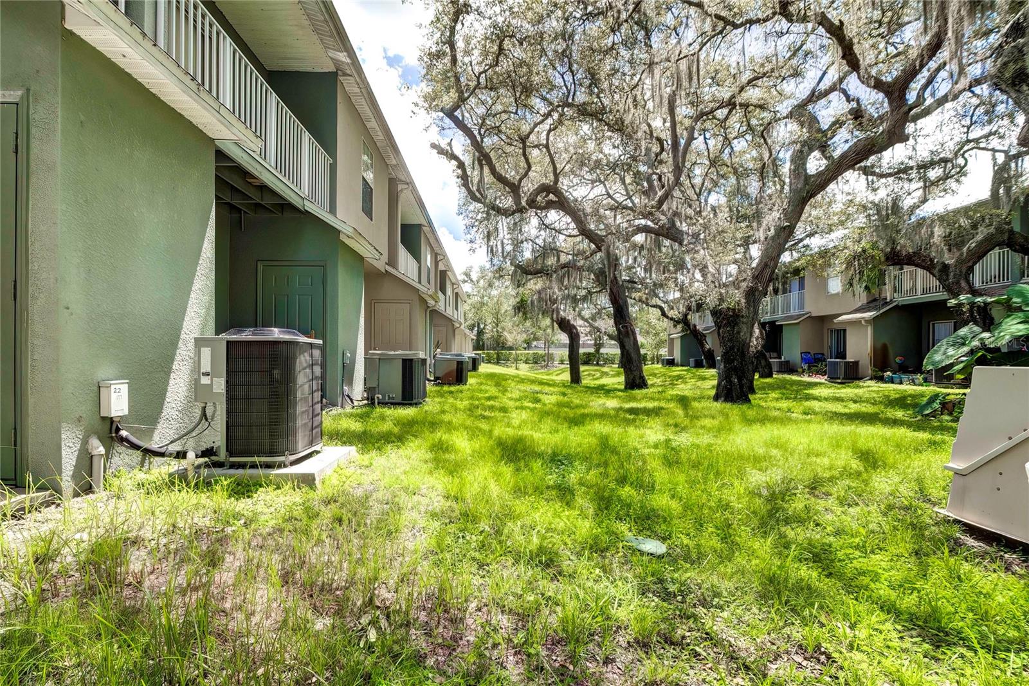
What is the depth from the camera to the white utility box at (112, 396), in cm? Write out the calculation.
Edge pixels: (114, 380), (114, 418)
True size parallel to the image plane ≈ 29.3 cm
Size in pixels = 418 - 380 = 38 px
Focal length ≈ 440 px
Depth = focal length · true size / size in pixels = 440 · 29.3 / 38 = 339.3 cm
